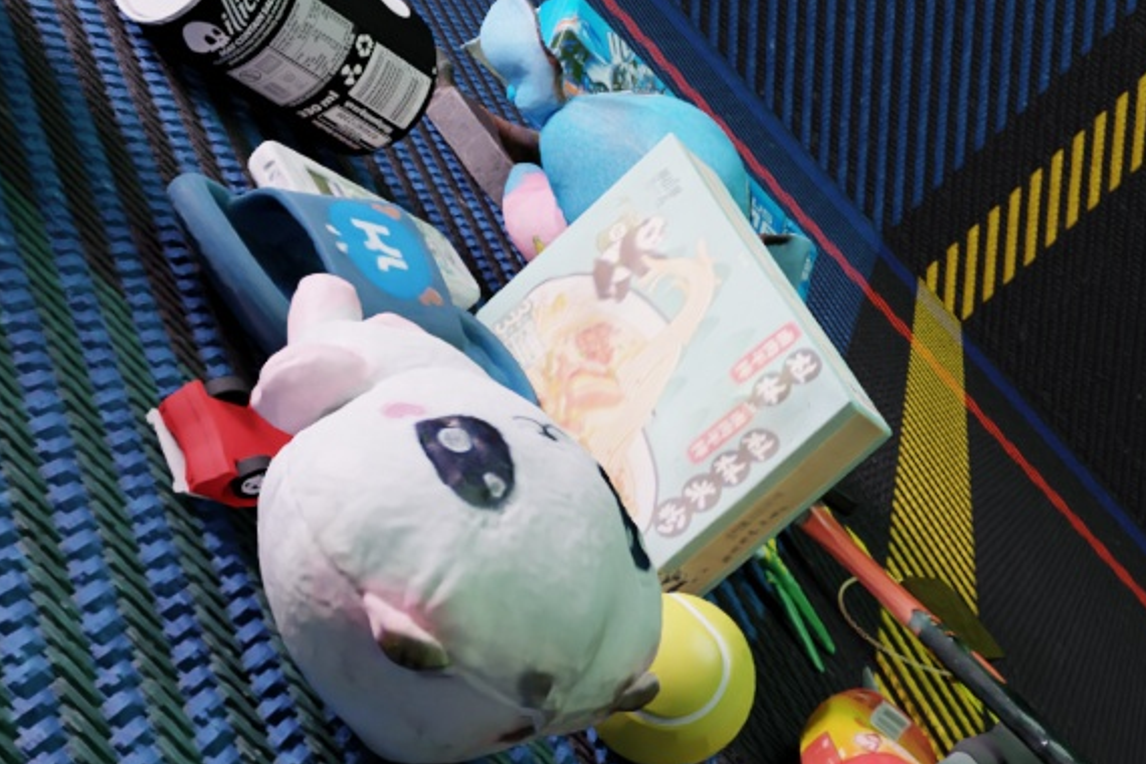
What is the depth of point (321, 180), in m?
0.827
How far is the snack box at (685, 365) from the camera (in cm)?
81.8
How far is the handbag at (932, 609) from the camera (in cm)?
116.3
